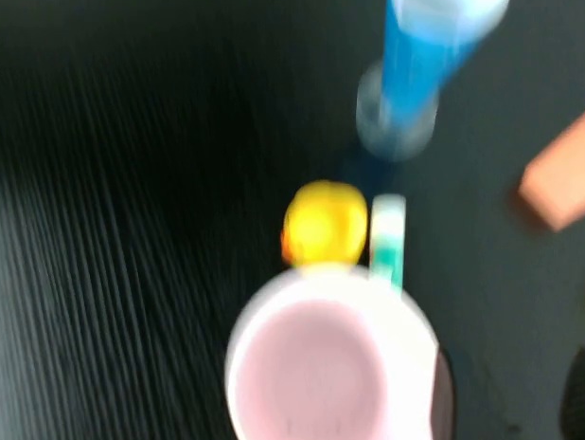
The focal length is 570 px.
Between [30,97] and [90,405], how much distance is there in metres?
0.19

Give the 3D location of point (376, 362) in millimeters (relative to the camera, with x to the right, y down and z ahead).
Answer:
(47, 80, 320)

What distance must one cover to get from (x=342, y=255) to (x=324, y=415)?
0.09 meters

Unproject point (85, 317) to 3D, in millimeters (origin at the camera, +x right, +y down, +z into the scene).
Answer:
(-117, 55, 323)

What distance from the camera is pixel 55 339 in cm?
31.9

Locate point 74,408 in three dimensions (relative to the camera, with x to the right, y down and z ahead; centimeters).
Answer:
(-11.8, 10.2, 30.9)

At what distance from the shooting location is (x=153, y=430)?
1.009ft

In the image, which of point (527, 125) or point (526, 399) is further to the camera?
point (527, 125)

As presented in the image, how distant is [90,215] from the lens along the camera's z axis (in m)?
0.34

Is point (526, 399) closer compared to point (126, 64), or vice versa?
point (526, 399)

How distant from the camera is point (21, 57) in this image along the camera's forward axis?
0.37 m

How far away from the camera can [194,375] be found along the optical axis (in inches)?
12.45

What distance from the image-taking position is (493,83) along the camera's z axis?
377 mm

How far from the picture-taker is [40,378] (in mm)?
313

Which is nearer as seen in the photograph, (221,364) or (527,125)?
(221,364)

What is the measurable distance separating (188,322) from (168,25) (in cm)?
19.7

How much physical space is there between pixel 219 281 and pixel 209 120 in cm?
10.2

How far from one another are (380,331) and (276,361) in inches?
2.39

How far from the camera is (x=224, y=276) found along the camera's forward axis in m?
0.33

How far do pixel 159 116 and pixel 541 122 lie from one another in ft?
0.80

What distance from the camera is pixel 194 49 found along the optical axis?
0.38 m
